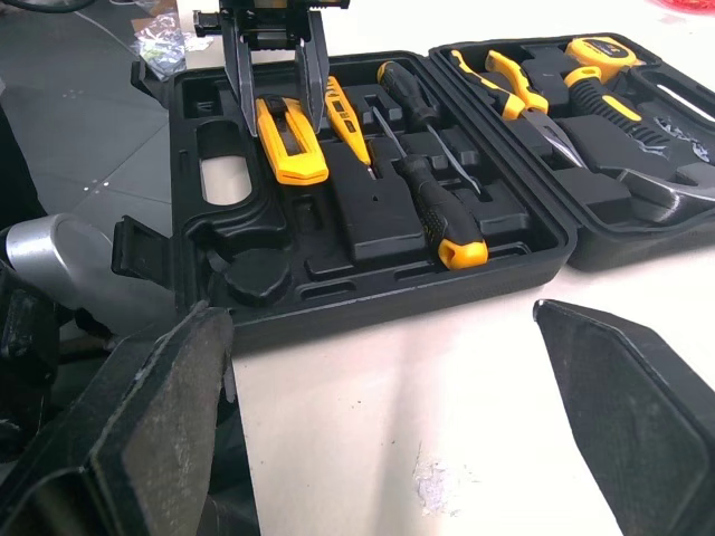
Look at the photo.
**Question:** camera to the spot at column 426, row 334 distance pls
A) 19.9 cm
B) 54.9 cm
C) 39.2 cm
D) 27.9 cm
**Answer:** A

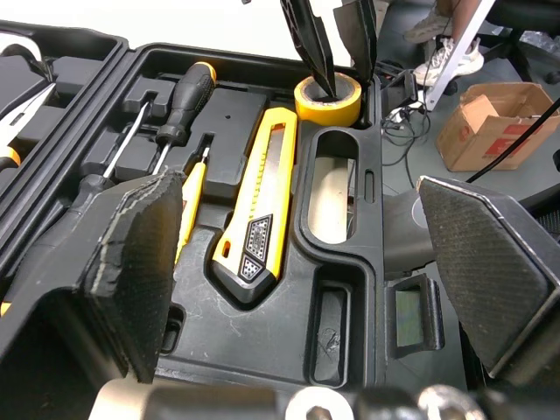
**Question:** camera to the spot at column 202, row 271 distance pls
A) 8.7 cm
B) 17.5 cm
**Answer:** B

